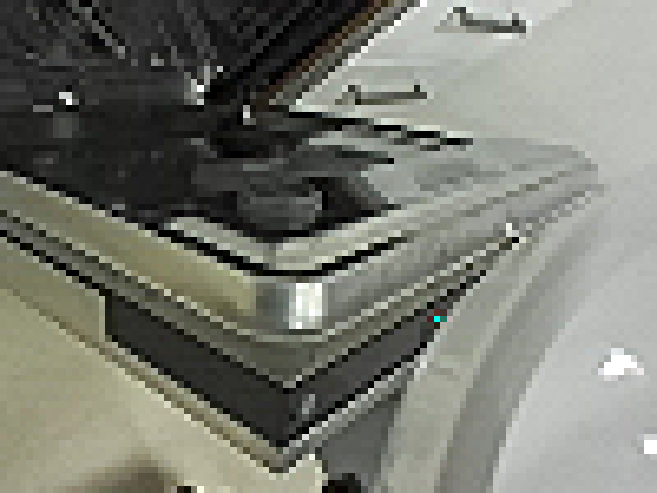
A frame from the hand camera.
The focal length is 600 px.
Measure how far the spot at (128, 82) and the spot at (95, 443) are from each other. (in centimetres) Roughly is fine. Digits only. 60
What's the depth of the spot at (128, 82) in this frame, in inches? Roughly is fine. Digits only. 39
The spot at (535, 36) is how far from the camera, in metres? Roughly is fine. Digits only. 1.20
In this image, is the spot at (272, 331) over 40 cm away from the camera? No
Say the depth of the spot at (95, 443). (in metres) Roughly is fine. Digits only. 0.92
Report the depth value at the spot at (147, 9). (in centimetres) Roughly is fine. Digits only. 107
